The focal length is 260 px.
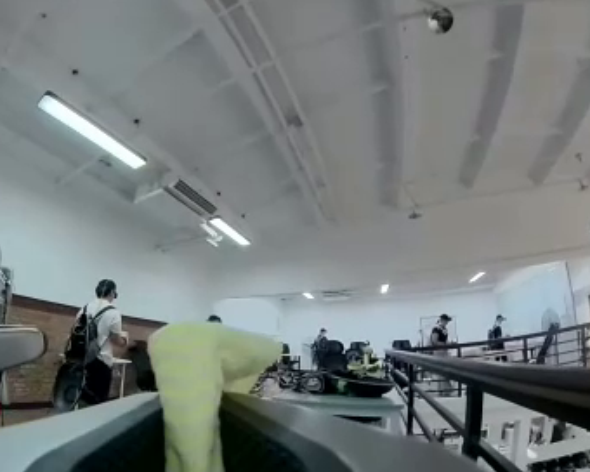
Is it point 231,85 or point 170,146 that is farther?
point 170,146

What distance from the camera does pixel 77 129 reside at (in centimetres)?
178.3

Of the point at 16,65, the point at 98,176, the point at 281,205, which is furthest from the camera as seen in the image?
the point at 281,205

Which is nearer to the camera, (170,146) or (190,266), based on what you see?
(170,146)

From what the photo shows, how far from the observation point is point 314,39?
7.787ft

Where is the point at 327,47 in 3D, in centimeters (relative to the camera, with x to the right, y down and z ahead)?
(43.1, -183.0, 247.6)

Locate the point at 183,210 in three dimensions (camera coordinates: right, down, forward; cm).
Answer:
(-146.0, -36.4, 330.9)

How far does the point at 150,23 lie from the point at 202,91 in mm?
864

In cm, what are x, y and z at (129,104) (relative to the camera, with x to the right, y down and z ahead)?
(-165.7, -150.0, 233.4)

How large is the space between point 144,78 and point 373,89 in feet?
7.999

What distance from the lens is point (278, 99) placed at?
2866 mm

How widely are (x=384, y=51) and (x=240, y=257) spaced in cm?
447.7

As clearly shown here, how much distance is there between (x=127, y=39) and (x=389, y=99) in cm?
288.2

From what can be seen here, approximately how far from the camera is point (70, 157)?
2.485 metres

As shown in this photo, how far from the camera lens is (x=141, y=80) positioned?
2.160 meters

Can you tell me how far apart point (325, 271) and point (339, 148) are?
245.0cm

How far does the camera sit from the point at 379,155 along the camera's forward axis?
13.359 ft

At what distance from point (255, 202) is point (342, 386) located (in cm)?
338.0

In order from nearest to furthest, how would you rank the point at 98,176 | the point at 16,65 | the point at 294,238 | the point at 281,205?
the point at 16,65 < the point at 98,176 < the point at 281,205 < the point at 294,238

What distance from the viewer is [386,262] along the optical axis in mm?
5223

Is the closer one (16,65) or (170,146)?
(16,65)

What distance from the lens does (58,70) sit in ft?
5.366

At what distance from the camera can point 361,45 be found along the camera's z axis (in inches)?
99.10
